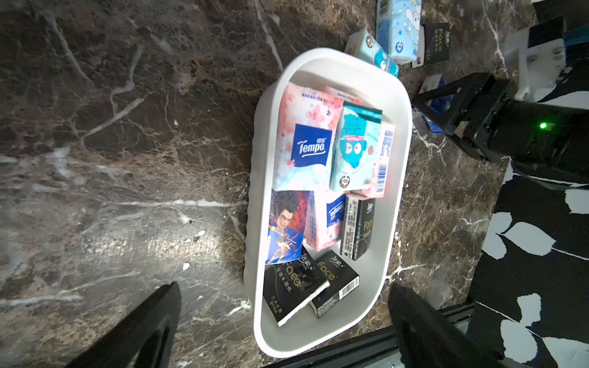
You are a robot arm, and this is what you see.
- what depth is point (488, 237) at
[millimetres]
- ~660 mm.
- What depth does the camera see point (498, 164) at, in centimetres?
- ~54.5 cm.
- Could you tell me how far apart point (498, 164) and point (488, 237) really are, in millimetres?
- ~257 mm.
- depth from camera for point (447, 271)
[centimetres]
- ~50.2 cm.
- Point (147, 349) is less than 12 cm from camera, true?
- Yes.
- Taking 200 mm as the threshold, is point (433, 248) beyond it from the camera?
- Yes.
